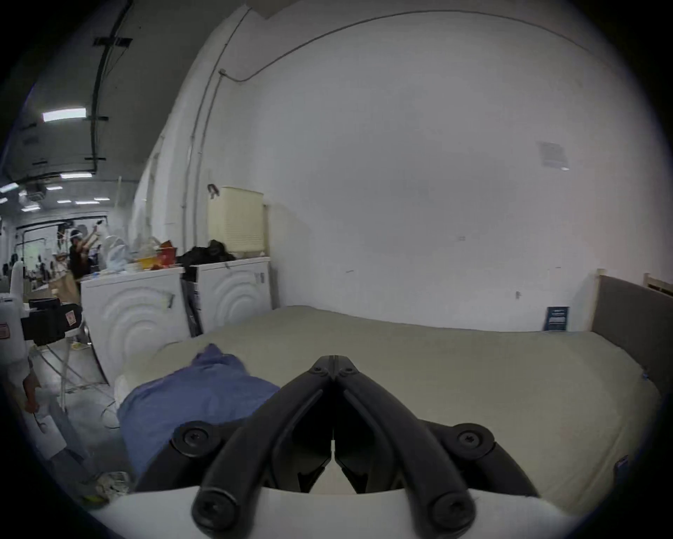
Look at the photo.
<question>what is distance between pixel <353, 257> and pixel <334, 162>
In centimeters, please. No need to be exact. Say it as you would aloud.</question>
<answer>sixty-four centimetres</answer>
<question>Out of pixel <377, 193> and pixel <207, 346>, which is closer in?</question>
<answer>pixel <207, 346></answer>
<question>How far is pixel <238, 354> from where the picture was taken in centimeters? No need to be exact. Say it as you would aloud.</question>
<answer>sixty-nine centimetres</answer>
<question>From where this photo was taken, how far away is pixel <353, 257> in centimeters? No need to be exact. Say it as you would aloud.</question>
<answer>one hundred twenty-one centimetres</answer>
<question>Pixel <385, 175> — depth in centimeters? No need to be exact. Say it as you would aloud.</question>
<answer>one hundred five centimetres</answer>
<question>How far away does pixel <376, 190> sit from the point where this was shot in centimeters? No need to be exact. Say it as you would aloud.</question>
<answer>one hundred nine centimetres</answer>
<question>Please report the distance between the lens and pixel <334, 162>. In centimeters, please. No need to be exact. Say it as you would aloud.</question>
<answer>one hundred twenty centimetres</answer>
